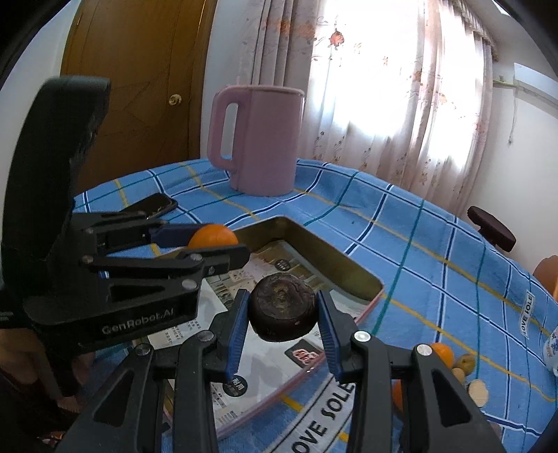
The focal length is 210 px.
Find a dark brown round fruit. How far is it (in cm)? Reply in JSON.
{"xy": [281, 307], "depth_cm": 10.5}
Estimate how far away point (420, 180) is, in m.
1.347
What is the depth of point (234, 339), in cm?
7.7
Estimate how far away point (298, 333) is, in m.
0.102
